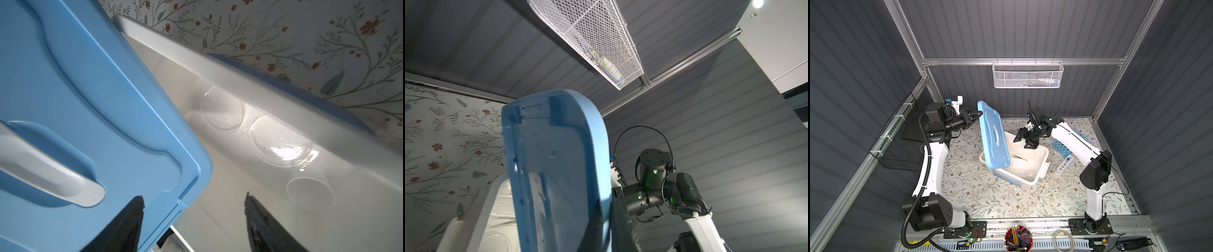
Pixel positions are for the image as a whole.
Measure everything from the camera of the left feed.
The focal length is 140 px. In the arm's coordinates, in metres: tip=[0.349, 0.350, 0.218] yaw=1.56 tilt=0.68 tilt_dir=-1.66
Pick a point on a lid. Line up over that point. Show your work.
Lid: at (87, 87)
Going straight down, the gripper lands at: (267, 113)
Error right in the picture ≈ -0.091 m
Error up in the picture ≈ 0.064 m
Picture right, in the arm's axes = (cos(yaw), sin(yaw)) = (cos(1.56), sin(1.56)) = (0.011, 1.000)
Picture up, in the arm's axes = (-sin(yaw), cos(yaw)) = (-1.000, 0.011)
Move = error right × picture right + error up × picture up = -0.091 × (0.011, 1.000) + 0.064 × (-1.000, 0.011) = (-0.065, -0.090) m
Target = tip + move = (0.349, 0.350) + (-0.065, -0.090) = (0.284, 0.260) m
Length of the move = √((-0.065)² + (-0.090)²) = 0.111 m
Already lined up (within 0.02 m)? 0.111 ≥ 0.02, so no
